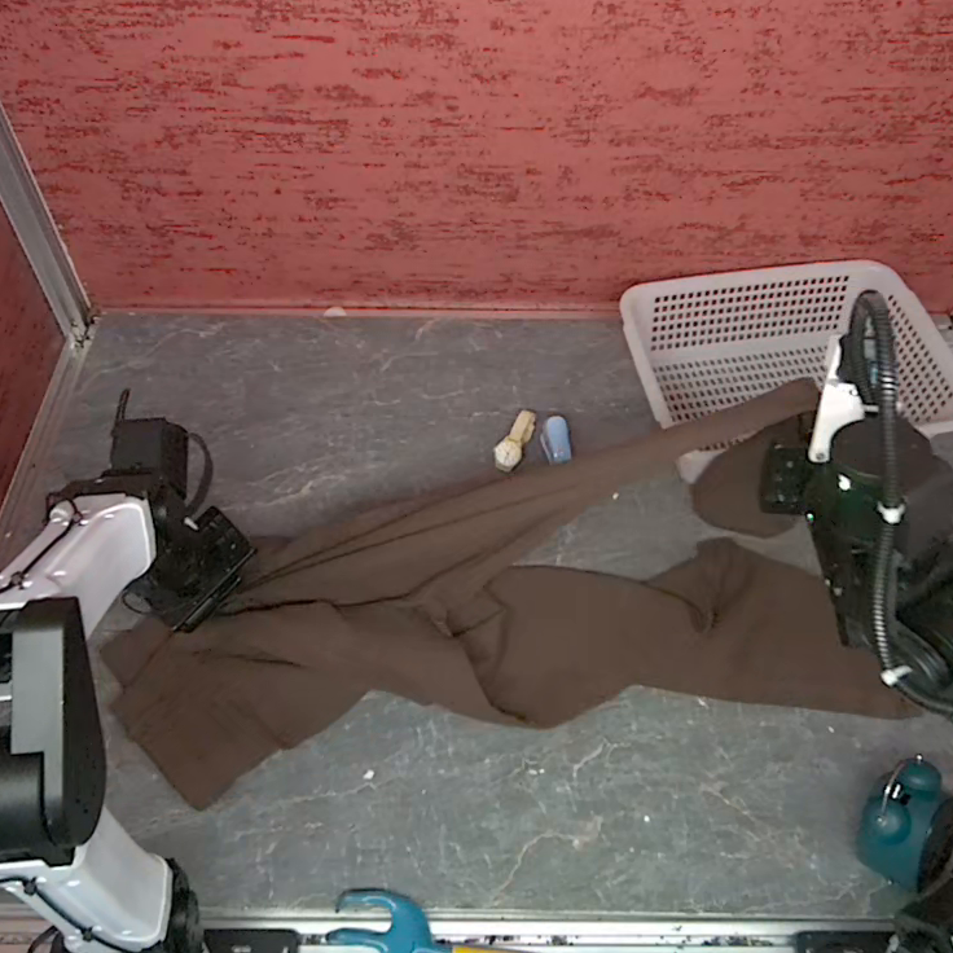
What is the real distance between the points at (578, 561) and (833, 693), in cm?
28.3
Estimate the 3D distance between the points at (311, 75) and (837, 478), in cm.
71.1
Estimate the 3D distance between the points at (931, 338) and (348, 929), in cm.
87.4
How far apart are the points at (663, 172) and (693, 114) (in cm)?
8.1
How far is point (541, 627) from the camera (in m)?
0.924
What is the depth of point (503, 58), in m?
0.983
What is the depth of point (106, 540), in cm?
61.4
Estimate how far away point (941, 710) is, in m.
0.519
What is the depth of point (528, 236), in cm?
117.1
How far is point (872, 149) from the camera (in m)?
1.074
